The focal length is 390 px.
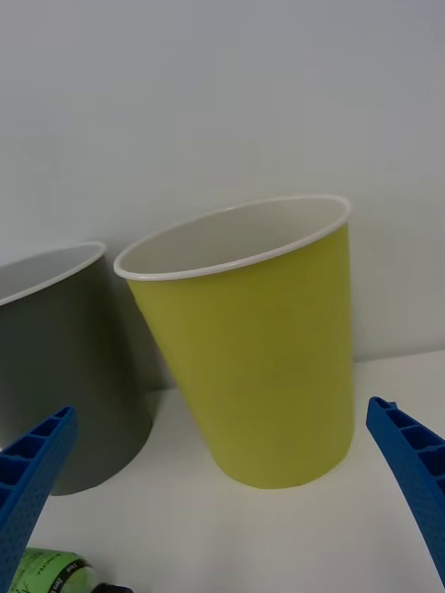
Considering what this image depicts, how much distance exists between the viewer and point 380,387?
444mm

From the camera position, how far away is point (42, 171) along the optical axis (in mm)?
440

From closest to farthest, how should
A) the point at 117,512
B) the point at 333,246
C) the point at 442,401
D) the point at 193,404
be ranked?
1. the point at 333,246
2. the point at 193,404
3. the point at 117,512
4. the point at 442,401

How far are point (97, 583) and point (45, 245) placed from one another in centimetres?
36.3

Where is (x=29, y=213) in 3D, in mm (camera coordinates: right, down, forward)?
(-230, -98, 460)

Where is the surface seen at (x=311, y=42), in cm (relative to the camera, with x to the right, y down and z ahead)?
(8.3, -23.6, 35.9)

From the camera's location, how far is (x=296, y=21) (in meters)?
0.355

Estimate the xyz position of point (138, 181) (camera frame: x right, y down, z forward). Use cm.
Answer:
(-9.2, -12.7, 42.9)

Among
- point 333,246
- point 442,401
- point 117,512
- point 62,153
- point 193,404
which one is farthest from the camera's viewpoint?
point 62,153

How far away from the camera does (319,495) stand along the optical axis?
0.337m

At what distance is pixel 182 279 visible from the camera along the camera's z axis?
257 mm

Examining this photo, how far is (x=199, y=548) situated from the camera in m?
0.321

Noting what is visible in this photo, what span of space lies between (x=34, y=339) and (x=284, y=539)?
267 mm

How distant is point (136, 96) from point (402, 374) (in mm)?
428

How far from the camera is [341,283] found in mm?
296

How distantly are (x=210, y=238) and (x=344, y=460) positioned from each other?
0.266 m

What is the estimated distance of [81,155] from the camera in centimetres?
42.8

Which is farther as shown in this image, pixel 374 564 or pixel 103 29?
pixel 103 29

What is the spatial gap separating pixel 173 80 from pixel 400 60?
0.216 meters

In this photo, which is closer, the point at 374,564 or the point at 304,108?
the point at 374,564

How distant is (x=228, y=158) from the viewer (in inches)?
16.10

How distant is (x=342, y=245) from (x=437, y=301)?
0.246m

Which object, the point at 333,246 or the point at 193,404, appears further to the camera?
the point at 193,404
